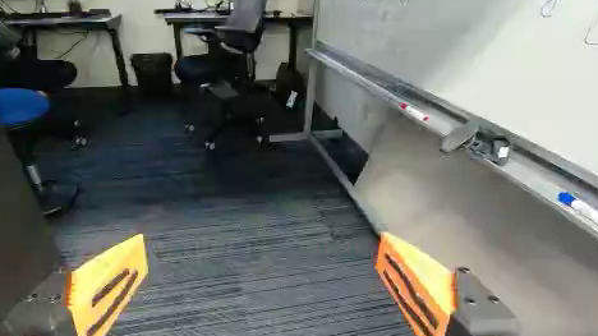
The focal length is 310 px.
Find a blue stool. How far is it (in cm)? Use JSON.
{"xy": [19, 106], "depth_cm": 126.1}
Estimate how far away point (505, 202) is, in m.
0.87
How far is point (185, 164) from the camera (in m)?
1.94
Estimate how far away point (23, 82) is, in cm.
181.7
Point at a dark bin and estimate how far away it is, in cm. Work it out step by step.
Location: (152, 68)
Edges: (151, 54), (151, 97)
Size in the image = 97 − 54 = 43 px
Actual size ≈ 39.5 cm
Depth = focal length × actual size ÷ size in the image = 310 × 39.5 ÷ 43 = 284.8 cm
